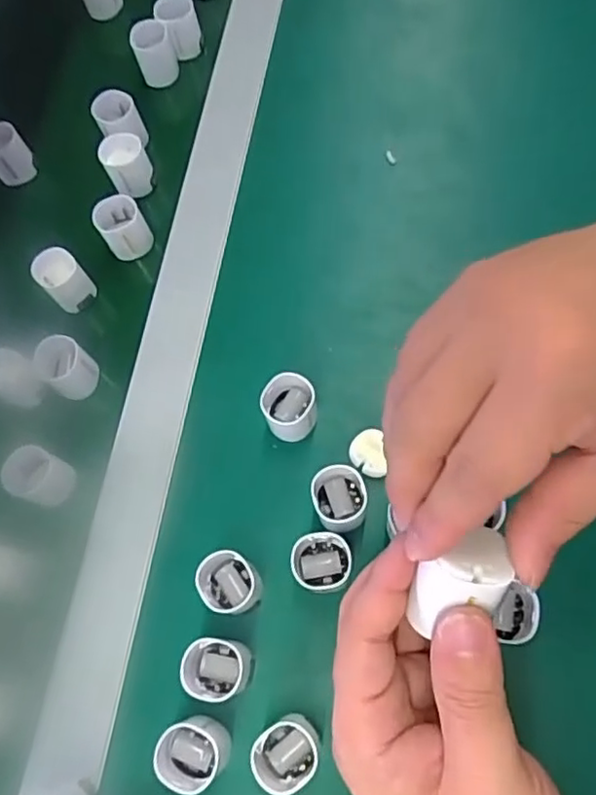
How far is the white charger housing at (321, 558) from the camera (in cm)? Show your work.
Edge pixels: (290, 562), (351, 562)
True size: about 3.3 cm
Size in the image = 351 - 290 = 61 px
Focal length: about 640 px
Depth = focal length * true size / size in the image = 640 * 3.3 / 61 = 34.6 cm
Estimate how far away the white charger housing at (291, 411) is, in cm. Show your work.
Edge pixels: (287, 372), (287, 442)
True size: about 4.1 cm
Size in the image = 442 - 372 = 70 px
Depth = focal length * true size / size in the image = 640 * 4.1 / 70 = 37.5 cm
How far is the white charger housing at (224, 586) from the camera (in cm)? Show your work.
Edge pixels: (194, 583), (261, 583)
True size: about 3.6 cm
Size in the image = 261 - 194 = 67 px
Depth = focal length * true size / size in the image = 640 * 3.6 / 67 = 34.4 cm
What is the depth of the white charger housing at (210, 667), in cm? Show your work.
Edge pixels: (179, 670), (250, 670)
True size: about 3.7 cm
Size in the image = 250 - 179 = 71 px
Depth = focal length * true size / size in the image = 640 * 3.7 / 71 = 33.4 cm
